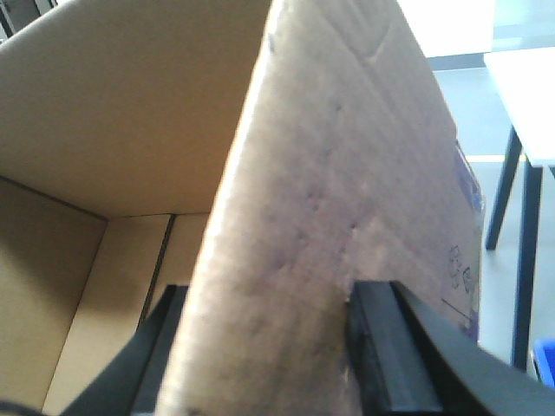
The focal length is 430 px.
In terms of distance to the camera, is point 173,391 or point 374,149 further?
point 374,149

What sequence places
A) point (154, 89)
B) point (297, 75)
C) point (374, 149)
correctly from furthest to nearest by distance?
point (154, 89), point (374, 149), point (297, 75)

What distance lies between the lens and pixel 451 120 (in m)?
0.180

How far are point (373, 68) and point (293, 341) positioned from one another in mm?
74

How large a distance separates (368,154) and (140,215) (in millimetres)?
350

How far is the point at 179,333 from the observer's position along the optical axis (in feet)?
0.234

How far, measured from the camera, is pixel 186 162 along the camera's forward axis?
320 millimetres

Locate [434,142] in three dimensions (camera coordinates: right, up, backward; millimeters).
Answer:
(59, 19, -160)

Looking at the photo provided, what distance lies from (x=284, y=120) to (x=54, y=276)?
398 mm

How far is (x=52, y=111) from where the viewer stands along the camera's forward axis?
280mm

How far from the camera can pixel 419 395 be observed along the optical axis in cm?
7.0

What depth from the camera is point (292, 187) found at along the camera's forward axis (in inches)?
3.47

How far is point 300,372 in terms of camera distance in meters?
0.090

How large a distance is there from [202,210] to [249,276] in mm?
333

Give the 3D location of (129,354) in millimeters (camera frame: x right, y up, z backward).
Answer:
(-27, -30, -80)

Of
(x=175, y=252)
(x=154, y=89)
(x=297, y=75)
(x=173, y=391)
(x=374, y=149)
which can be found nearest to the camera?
(x=173, y=391)

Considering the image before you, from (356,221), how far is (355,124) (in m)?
0.025

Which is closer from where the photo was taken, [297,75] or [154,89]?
[297,75]

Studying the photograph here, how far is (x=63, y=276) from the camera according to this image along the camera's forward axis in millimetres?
419

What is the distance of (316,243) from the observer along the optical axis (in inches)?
3.75

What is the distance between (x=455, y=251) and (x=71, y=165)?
0.300m

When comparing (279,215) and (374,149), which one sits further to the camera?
(374,149)

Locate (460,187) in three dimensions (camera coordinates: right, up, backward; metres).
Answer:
(0.082, 0.003, -0.194)
